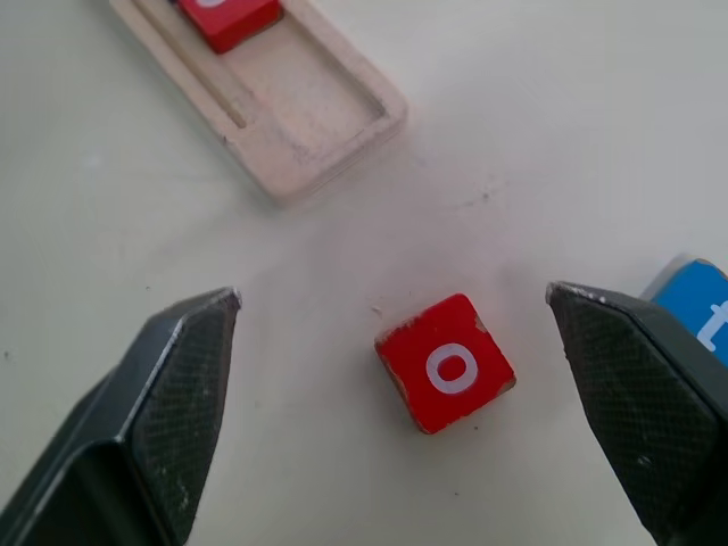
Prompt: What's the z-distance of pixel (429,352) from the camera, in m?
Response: 0.125 meters

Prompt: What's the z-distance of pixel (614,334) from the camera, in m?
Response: 0.076 meters

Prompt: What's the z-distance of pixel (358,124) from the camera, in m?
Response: 0.166 meters

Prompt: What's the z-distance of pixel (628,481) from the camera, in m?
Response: 0.074 meters

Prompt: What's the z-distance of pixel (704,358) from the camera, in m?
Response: 0.063 meters

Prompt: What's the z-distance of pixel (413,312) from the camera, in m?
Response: 0.145 meters

